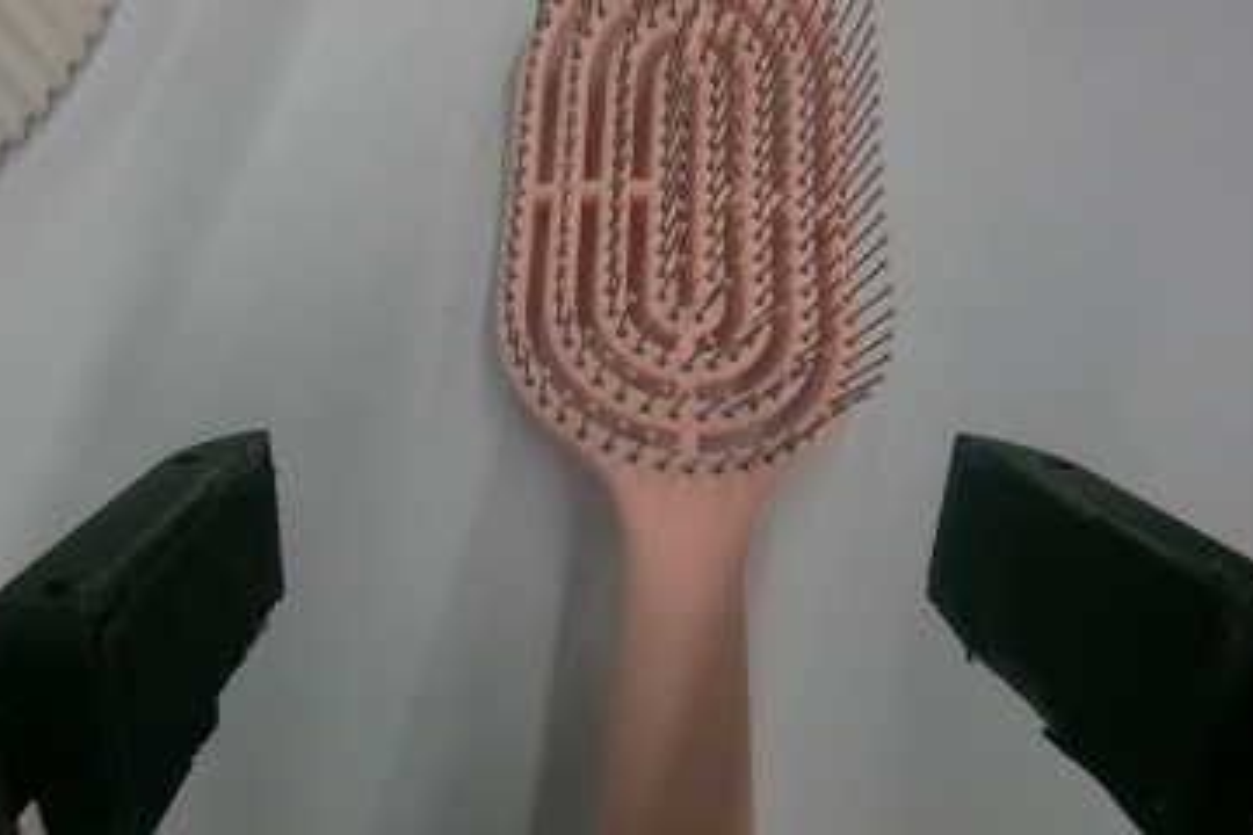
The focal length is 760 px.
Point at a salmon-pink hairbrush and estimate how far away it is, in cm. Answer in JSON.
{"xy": [694, 314], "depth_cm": 14.2}
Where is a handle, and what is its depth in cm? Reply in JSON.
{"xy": [676, 770], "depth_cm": 11.7}
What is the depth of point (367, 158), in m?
0.170
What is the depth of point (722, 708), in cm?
11.9
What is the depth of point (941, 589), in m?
0.092
